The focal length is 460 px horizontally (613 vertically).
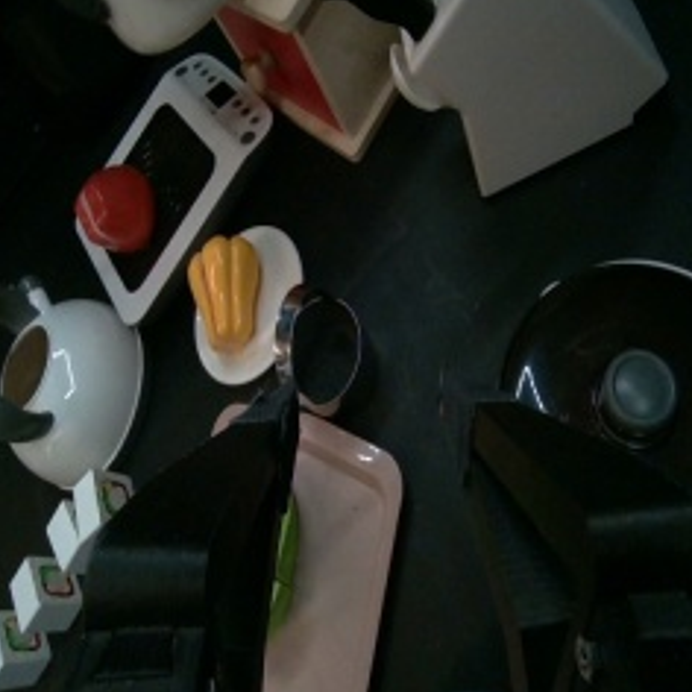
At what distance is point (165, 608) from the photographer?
0.230 feet

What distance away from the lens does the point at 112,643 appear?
0.069 m

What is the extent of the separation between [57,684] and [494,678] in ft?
1.093

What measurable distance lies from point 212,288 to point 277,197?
10.4 centimetres

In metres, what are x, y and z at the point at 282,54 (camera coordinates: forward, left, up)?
(0.323, 0.044, 0.154)

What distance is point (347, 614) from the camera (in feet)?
0.899

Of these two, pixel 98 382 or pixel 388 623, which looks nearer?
pixel 388 623

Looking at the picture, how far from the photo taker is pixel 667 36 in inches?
11.55

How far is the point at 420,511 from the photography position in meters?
0.277

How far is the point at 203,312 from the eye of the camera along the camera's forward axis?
34.0 centimetres

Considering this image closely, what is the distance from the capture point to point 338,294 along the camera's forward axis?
0.350 m

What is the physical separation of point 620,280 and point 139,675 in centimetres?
25.7

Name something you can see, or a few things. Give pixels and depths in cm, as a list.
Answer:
- metal cup [324, 344]: 32.8 cm
- pot [634, 385]: 19.7 cm

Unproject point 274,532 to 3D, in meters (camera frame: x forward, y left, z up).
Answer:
(0.117, 0.018, -0.036)

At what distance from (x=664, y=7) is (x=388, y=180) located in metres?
0.199

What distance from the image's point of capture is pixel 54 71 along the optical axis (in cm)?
48.0

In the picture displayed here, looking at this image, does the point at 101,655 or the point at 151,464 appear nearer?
the point at 101,655

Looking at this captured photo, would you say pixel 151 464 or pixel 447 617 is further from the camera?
pixel 151 464
